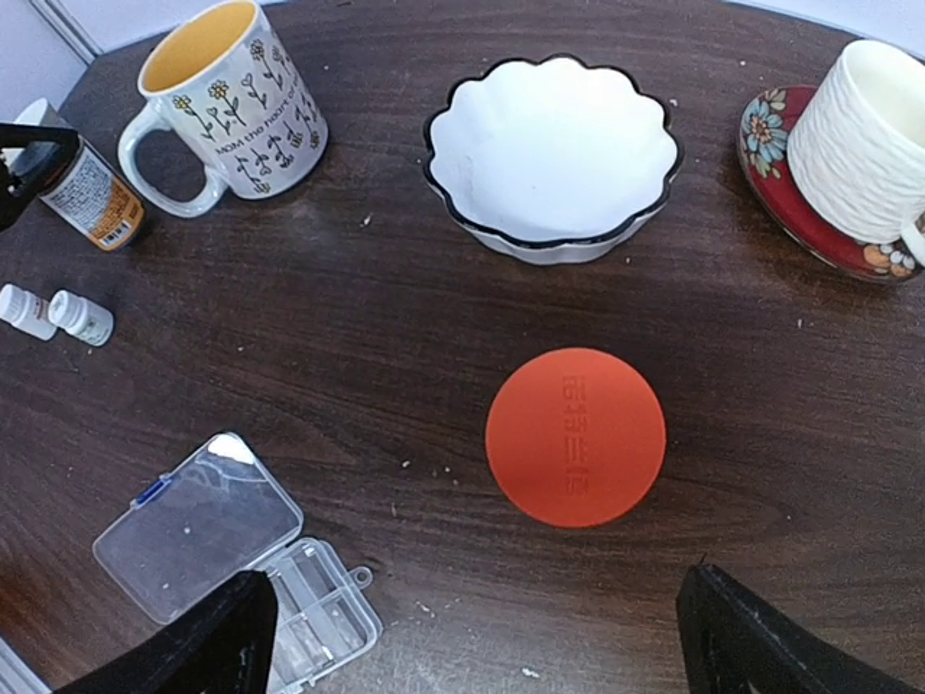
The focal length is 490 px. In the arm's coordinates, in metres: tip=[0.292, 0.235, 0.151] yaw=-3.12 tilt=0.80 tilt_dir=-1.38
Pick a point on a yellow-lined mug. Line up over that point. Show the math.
Yellow-lined mug: at (220, 83)
Spot straight below the gripper: (529, 560)
Offset right in the picture ≈ -0.139 m
Offset up in the picture ≈ 0.230 m
Picture right, in the arm's axes = (cos(yaw), sin(yaw)) = (cos(-3.12), sin(-3.12)) = (-1.000, -0.022)
Picture up, in the arm's axes = (-sin(yaw), cos(yaw)) = (0.022, -1.000)
Move = offset right * picture right + offset up * picture up = -0.139 * (-1.000, -0.022) + 0.230 * (0.022, -1.000) = (0.144, -0.227) m
Goal = tip + move = (0.292, 0.235) + (0.144, -0.227) = (0.436, 0.008) m
Distance to move = sqrt(0.144^2 + (-0.227)^2) = 0.269 m
Lined up before the move (within 0.02 m)? 0.269 >= 0.02, so no
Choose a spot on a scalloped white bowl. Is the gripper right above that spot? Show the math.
Scalloped white bowl: at (554, 159)
Spot straight below the gripper: (529, 560)
Offset right in the picture ≈ 0.031 m
Offset up in the picture ≈ 0.221 m
Picture right, in the arm's axes = (cos(yaw), sin(yaw)) = (cos(-3.12), sin(-3.12)) = (-1.000, -0.022)
Picture up, in the arm's axes = (-sin(yaw), cos(yaw)) = (0.022, -1.000)
Move = offset right * picture right + offset up * picture up = 0.031 * (-1.000, -0.022) + 0.221 * (0.022, -1.000) = (-0.026, -0.222) m
Goal = tip + move = (0.292, 0.235) + (-0.026, -0.222) = (0.266, 0.013) m
Distance to move = sqrt((-0.026)^2 + (-0.222)^2) = 0.224 m
Lined up (within 0.02 m)? 0.224 >= 0.02, so no
